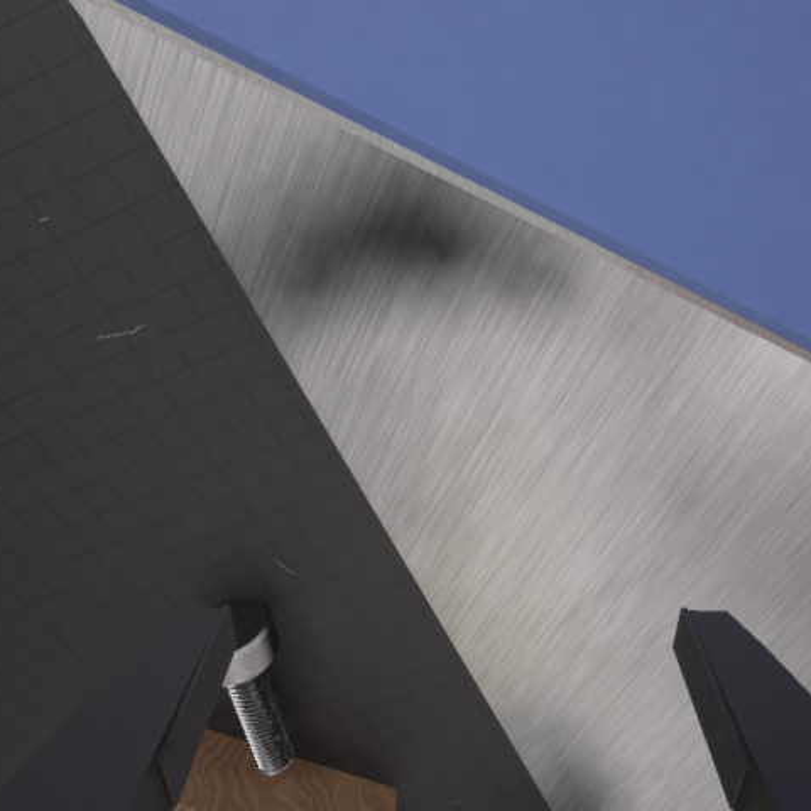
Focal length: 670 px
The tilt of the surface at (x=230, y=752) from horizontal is 90°.
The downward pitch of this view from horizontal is 62°.
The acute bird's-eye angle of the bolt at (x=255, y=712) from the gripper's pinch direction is 84°.
